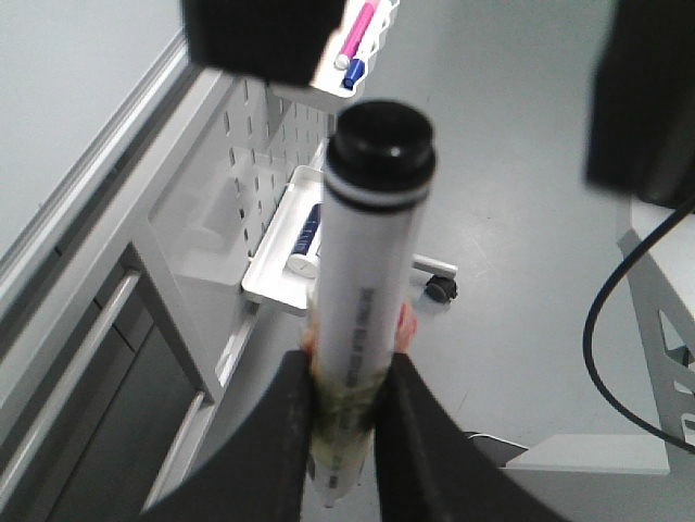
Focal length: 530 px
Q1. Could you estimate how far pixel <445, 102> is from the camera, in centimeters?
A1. 148.4

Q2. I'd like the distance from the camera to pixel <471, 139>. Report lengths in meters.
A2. 1.420

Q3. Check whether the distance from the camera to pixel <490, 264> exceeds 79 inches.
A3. No

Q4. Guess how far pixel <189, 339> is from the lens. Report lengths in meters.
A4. 0.482

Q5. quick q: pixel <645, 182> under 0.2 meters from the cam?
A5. Yes

